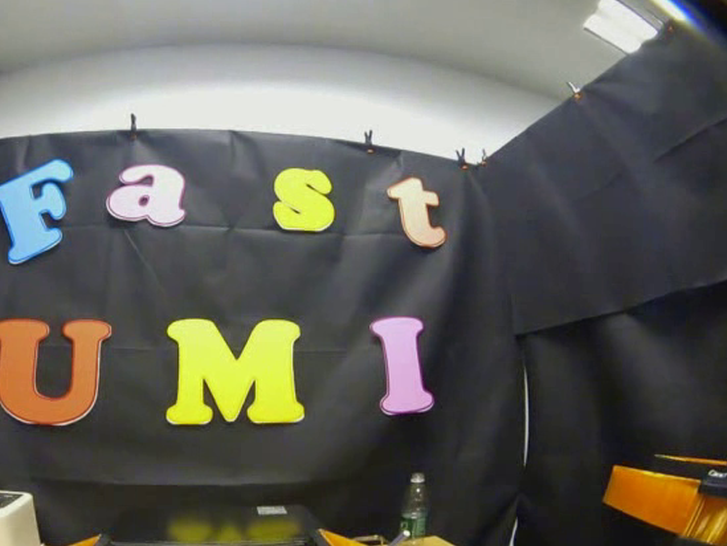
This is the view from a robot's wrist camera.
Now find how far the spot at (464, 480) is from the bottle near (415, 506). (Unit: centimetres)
35.7 centimetres
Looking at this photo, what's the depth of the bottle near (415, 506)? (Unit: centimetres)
73.3 centimetres
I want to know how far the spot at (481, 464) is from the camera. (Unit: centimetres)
105.3 centimetres
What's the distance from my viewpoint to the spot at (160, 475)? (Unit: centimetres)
74.3 centimetres
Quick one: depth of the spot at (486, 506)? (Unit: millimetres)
992 millimetres
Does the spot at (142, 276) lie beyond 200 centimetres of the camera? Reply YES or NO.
NO
